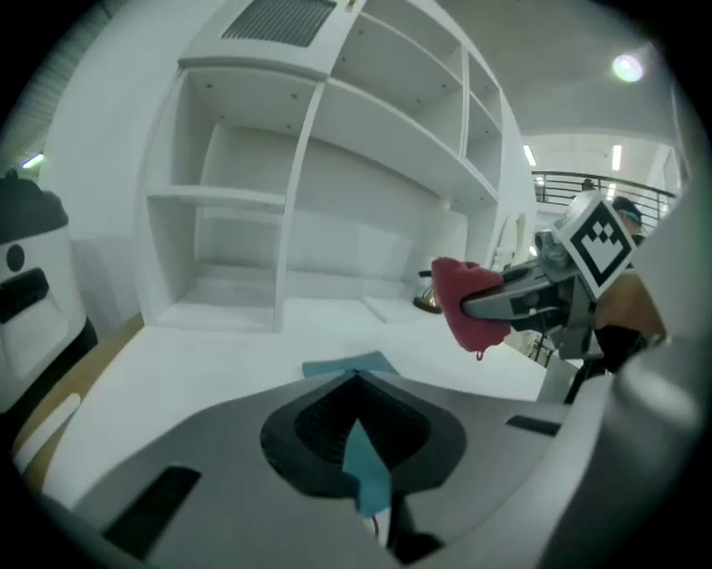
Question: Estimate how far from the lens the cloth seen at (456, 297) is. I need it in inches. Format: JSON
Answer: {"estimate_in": 7.0}

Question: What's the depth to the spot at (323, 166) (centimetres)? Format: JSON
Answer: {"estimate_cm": 46.7}

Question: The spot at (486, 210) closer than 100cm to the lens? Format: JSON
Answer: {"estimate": true}

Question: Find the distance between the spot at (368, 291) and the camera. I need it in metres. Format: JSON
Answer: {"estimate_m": 0.653}

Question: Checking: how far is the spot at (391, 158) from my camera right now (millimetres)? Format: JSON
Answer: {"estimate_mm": 461}

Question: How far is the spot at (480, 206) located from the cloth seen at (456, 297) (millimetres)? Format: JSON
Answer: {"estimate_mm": 638}

